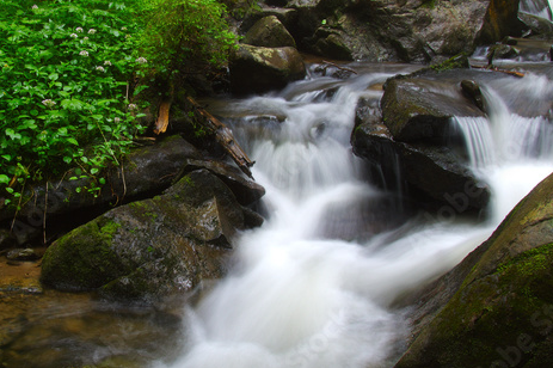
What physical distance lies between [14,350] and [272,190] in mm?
3464

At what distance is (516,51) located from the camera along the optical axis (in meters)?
9.51

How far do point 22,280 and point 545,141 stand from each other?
575cm

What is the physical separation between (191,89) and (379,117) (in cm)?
221

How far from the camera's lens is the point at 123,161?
5540 millimetres

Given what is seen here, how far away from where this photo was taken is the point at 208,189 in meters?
5.84

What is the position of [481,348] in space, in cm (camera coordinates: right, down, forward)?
(120, 98, 382)

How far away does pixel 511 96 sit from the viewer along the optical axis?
7558 mm

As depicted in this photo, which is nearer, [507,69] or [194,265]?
[194,265]

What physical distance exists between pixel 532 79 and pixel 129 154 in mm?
5189

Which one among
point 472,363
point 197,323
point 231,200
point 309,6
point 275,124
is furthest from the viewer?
point 309,6

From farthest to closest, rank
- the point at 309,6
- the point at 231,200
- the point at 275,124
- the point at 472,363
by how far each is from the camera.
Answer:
the point at 309,6 → the point at 275,124 → the point at 231,200 → the point at 472,363

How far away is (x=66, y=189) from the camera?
5231 millimetres

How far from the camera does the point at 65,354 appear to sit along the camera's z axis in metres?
4.20

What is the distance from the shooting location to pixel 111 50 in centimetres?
578

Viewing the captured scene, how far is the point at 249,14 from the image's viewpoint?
9.53 m

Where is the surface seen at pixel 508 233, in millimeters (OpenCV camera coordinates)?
(1473, 316, 4164)

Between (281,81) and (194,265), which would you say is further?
(281,81)

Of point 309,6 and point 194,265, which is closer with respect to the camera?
point 194,265

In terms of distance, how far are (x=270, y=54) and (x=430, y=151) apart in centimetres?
263

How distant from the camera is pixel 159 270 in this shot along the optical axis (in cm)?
510

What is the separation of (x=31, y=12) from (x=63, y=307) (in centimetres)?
319

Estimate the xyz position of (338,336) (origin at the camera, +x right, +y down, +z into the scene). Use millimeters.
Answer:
(464, 1202, 4900)
